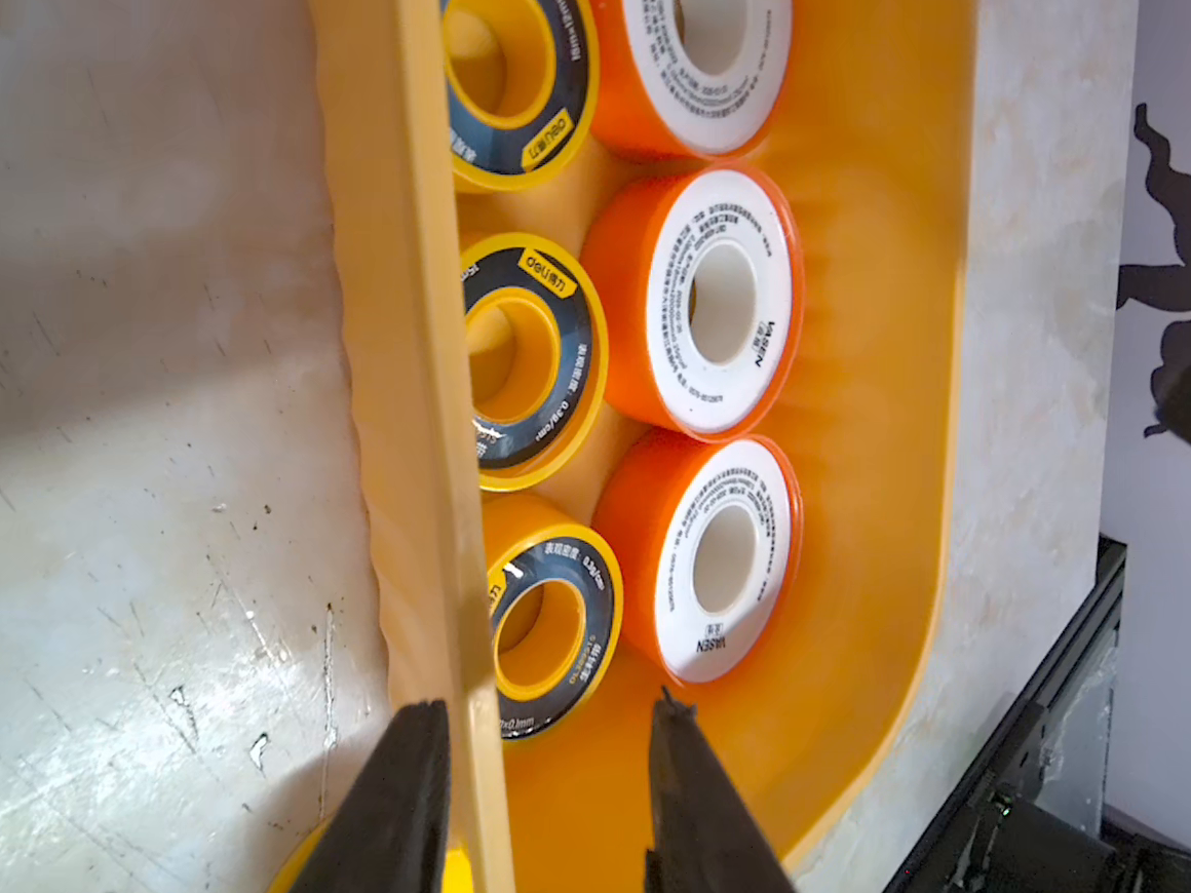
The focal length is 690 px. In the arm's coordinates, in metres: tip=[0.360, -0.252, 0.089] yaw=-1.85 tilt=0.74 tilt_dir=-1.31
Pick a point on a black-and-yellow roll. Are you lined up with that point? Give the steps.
Black-and-yellow roll: at (522, 57)
Where the gripper would land if lowered straight down: (492, 716)
Gap right in the image ≈ 0.041 m
Gap up in the image ≈ 0.105 m
Image right, in the arm's axes = (cos(yaw), sin(yaw)) = (cos(-1.85), sin(-1.85)) = (-0.276, -0.961)
Image up, in the arm's axes = (-sin(yaw), cos(yaw)) = (0.961, -0.276)
Move = gap right × image right + gap up × image up = 0.041 × (-0.276, -0.961) + 0.105 × (0.961, -0.276) = (0.090, -0.068) m
Target = tip + move = (0.360, -0.252) + (0.090, -0.068) = (0.450, -0.320) m
Length of the move = √(0.090² + (-0.068)²) = 0.113 m
Lined up (within 0.02 m)? 0.113 ≥ 0.02, so no
